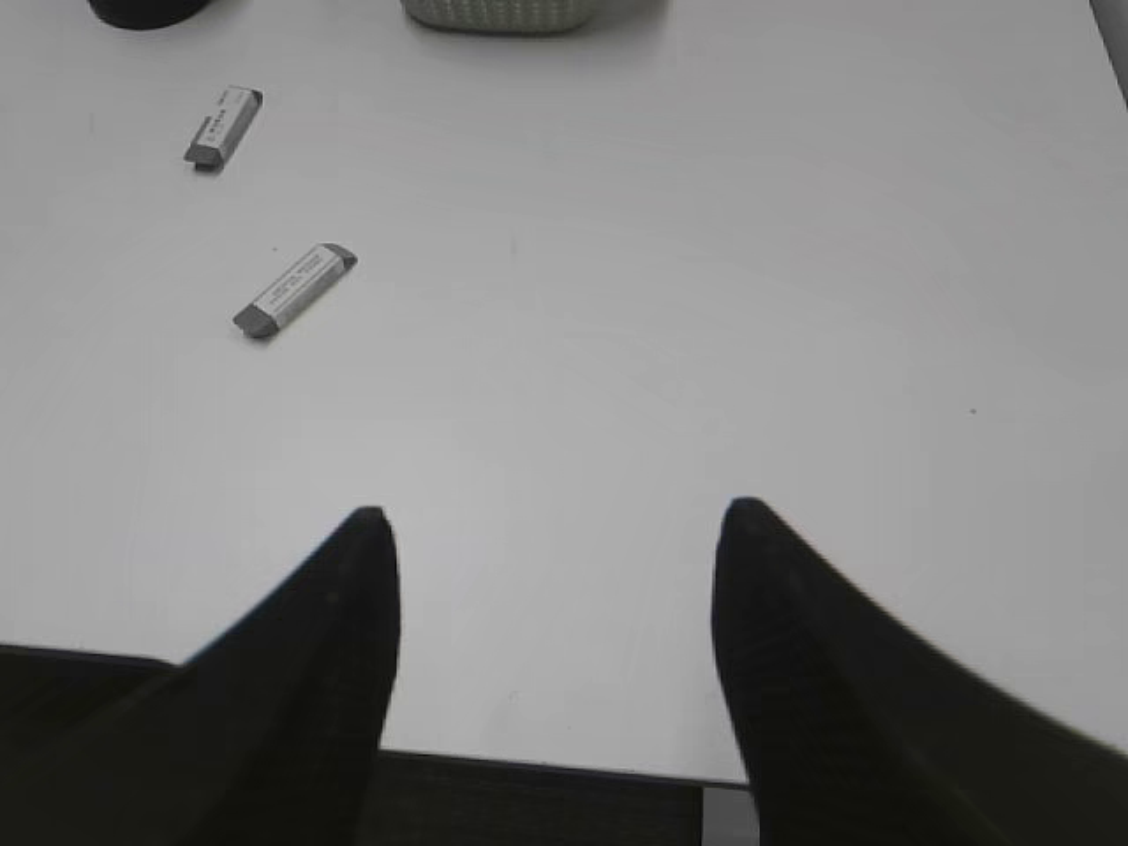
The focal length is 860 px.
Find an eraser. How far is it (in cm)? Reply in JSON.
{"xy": [326, 263], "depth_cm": 41.1}
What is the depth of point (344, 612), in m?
0.094
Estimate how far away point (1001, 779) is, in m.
0.061
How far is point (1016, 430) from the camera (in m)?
0.372
